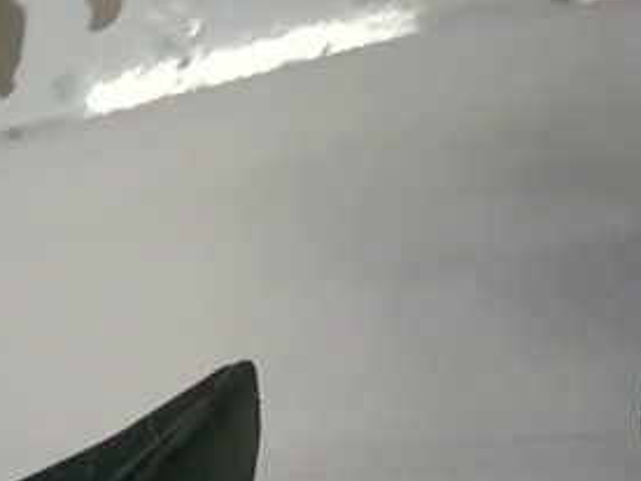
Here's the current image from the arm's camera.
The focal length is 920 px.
<question>How far is pixel (x=574, y=45) from me, looking through this camera? A rough figure will do. Tell me briefly.</question>
<answer>Its depth is about 0.17 meters.</answer>
<question>How far is pixel (x=588, y=136) from me, looking through this camera? A rough figure will do. Tell me briefly.</question>
<answer>Its depth is about 0.18 meters.</answer>
<question>How far is pixel (x=287, y=229) from me, looking through this camera? A rough figure will do. Tell me briefly.</question>
<answer>Its depth is about 0.21 meters.</answer>
<question>How far is pixel (x=539, y=377) from me, looking through this camera? A rough figure will do. Tell me briefly.</question>
<answer>Its depth is about 0.19 meters.</answer>
<question>How far is pixel (x=206, y=124) from me, looking through this camera? A rough figure will do. Tell me briefly.</question>
<answer>Its depth is about 0.21 meters.</answer>
<question>How far is pixel (x=148, y=244) from me, looking through this camera? A rough figure will do. Tell me briefly.</question>
<answer>Its depth is about 0.23 meters.</answer>
<question>how far pixel (x=574, y=45) from pixel (x=148, y=244)
A rough figure will do. Tell me briefly.</question>
<answer>Estimated: 0.11 meters.</answer>
